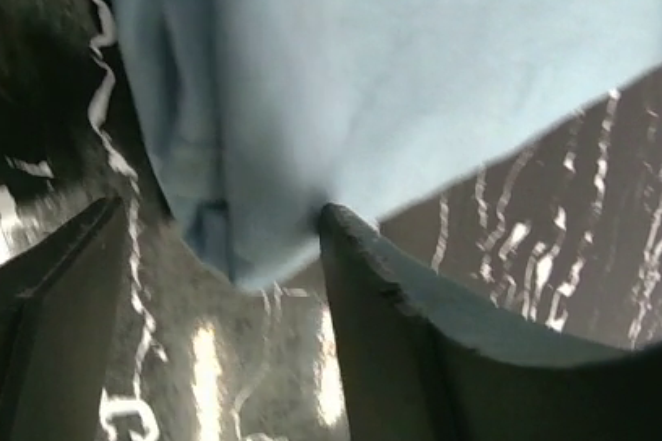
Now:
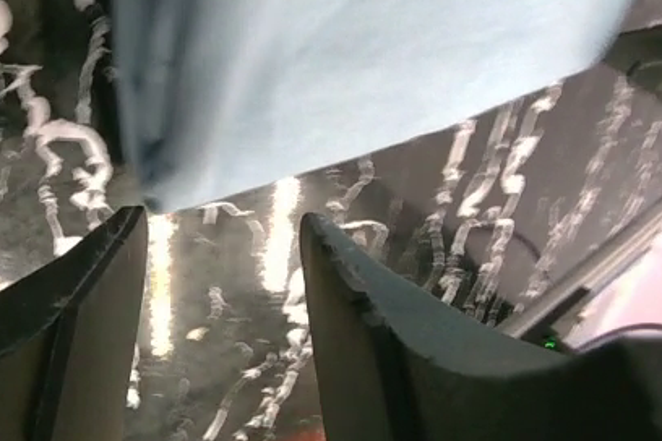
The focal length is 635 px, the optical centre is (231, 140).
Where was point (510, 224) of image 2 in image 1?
hidden
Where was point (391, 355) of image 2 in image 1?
on the gripper
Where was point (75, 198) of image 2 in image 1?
out of view
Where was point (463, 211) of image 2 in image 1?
hidden
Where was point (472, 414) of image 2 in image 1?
on the gripper
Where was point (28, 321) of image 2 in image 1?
on the gripper
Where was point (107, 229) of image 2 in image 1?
on the gripper
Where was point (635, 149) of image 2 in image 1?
out of view
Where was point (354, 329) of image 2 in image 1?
on the gripper
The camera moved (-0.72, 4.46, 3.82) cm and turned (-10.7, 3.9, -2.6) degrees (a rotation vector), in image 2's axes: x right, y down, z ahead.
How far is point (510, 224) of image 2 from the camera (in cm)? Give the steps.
In image 1: hidden, so can't triangulate
Depth by eye ≈ 40.9 cm
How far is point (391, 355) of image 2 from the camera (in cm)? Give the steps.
In image 1: it moves with the camera, so can't triangulate
Depth by eye ≈ 7.4 cm
